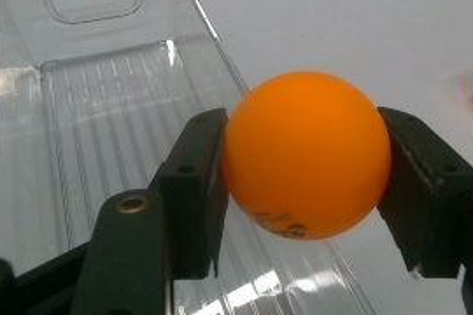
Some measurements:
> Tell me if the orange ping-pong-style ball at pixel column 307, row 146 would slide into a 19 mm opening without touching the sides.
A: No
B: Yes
A
